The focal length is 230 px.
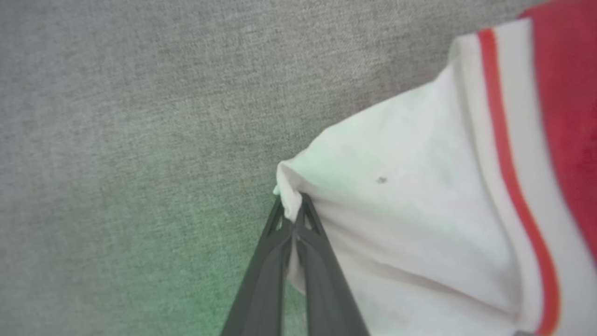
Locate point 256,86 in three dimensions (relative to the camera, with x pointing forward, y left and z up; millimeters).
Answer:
(97, 18, 32)

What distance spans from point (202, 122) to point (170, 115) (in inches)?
0.60

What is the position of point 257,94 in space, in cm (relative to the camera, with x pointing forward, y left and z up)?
(9.7, 1.8, 2.8)

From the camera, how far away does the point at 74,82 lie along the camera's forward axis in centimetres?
10.2

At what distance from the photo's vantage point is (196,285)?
0.098m

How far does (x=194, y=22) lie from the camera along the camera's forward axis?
3.95 inches

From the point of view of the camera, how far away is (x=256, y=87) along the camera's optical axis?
9.7 cm

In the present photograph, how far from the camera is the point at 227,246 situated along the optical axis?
9.7 cm

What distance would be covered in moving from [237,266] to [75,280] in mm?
81

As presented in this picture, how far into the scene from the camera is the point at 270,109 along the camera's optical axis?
9.7 centimetres

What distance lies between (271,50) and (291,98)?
0.023 m

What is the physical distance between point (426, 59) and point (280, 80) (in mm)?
62

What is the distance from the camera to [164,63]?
10.0 cm

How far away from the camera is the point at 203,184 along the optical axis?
0.098 m

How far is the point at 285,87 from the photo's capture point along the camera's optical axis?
9.7 centimetres

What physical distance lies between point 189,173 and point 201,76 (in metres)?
0.043

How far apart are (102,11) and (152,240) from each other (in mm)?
108

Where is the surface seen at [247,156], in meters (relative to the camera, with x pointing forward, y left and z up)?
(0.097, 0.022, 0.002)
